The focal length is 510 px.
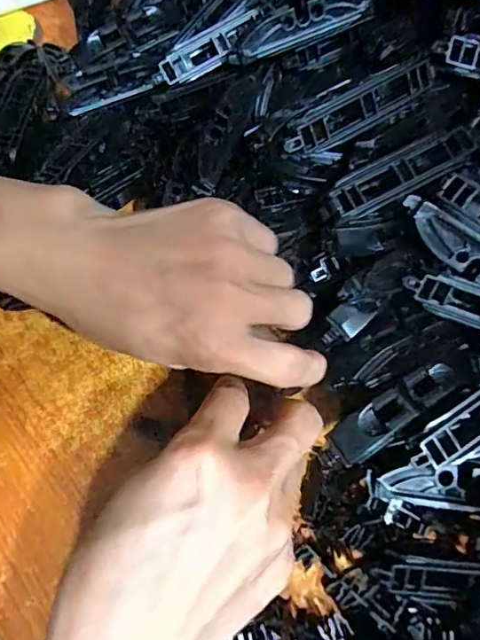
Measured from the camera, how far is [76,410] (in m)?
0.251

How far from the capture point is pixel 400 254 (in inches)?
9.62

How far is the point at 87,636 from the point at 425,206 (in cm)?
20.5

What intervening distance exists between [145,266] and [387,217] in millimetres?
114

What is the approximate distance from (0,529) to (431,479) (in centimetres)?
18.9

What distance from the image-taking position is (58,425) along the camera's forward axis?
246 millimetres

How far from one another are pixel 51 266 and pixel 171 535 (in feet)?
0.357

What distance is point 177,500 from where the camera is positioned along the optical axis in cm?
16.8

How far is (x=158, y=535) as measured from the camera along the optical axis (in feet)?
0.543

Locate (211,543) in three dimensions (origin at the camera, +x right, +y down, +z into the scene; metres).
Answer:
(-0.009, 0.071, 0.168)

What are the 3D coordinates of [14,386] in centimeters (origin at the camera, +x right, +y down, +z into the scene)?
(-11.2, 3.3, 25.1)

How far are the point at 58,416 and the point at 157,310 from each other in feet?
0.314

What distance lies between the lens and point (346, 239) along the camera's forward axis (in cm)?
23.7

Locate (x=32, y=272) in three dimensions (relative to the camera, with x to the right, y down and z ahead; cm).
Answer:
(-8.3, -1.9, 19.8)

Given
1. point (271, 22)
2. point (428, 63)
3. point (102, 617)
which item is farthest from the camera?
point (271, 22)

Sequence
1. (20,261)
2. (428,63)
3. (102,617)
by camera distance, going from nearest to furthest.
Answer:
1. (102,617)
2. (20,261)
3. (428,63)

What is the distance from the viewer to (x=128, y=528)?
167 mm

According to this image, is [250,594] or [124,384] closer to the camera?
[250,594]

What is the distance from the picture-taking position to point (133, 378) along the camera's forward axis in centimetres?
26.2

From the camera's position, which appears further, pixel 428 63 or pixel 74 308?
pixel 428 63

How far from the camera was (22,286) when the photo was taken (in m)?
0.202

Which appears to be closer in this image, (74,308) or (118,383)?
(74,308)

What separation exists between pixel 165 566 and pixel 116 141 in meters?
0.221
